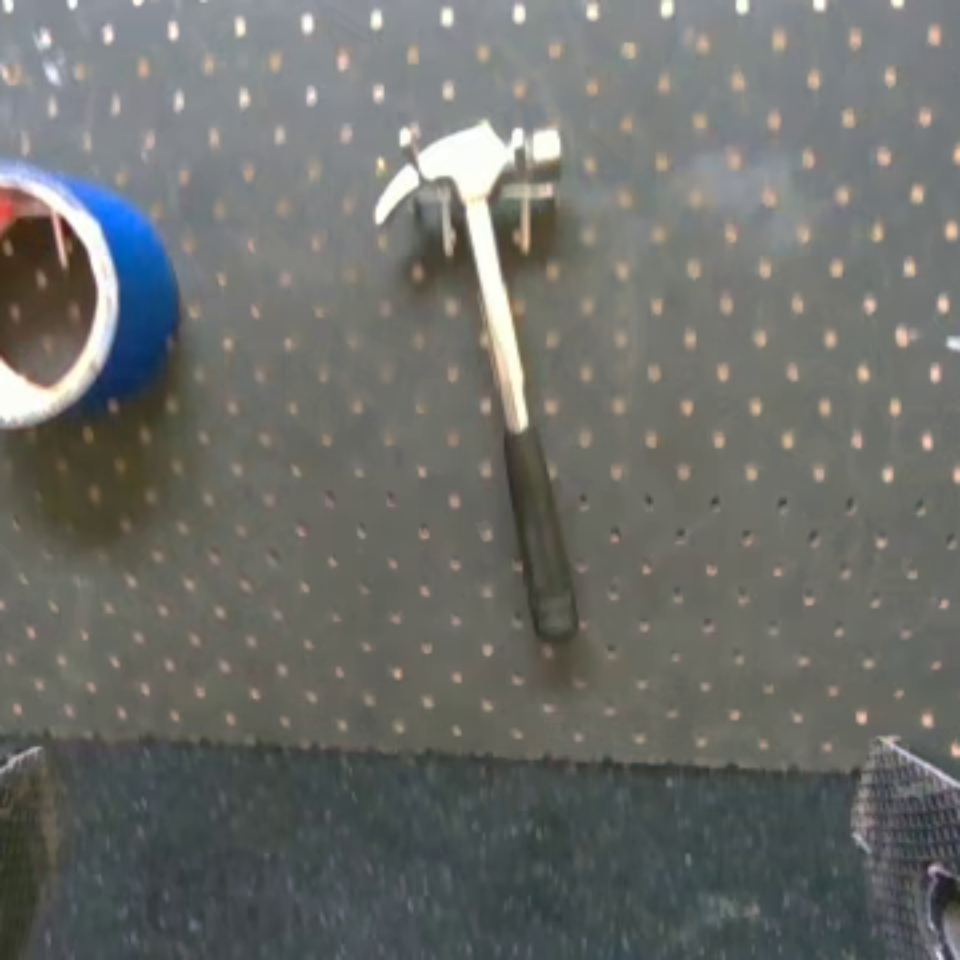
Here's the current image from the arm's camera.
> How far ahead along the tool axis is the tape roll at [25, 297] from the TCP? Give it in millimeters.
I'd say 268 millimeters.
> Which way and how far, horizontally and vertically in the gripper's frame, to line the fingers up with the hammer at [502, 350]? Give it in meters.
Shift 0.012 meters to the right and 0.035 meters down.
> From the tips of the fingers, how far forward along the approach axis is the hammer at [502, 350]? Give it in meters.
The hammer at [502, 350] is 0.237 meters ahead.
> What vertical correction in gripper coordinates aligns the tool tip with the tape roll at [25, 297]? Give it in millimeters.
You'd move 24 millimeters down.
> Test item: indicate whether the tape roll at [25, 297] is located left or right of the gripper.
Left, as far as I can tell.
